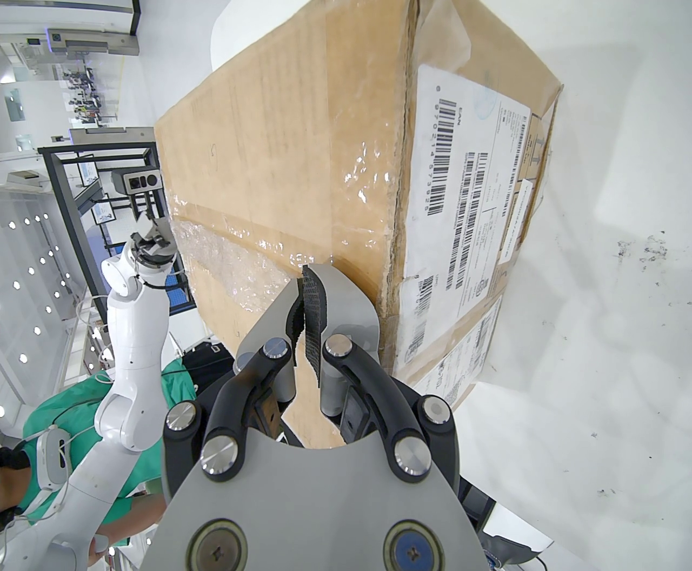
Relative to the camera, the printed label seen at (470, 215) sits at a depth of 9.8 cm.
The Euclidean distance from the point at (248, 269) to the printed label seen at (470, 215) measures 13.5 cm.
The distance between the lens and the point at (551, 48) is 13.5 cm.
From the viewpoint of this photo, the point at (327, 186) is 9.2 cm away.
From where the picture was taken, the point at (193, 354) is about 92.8 cm away.
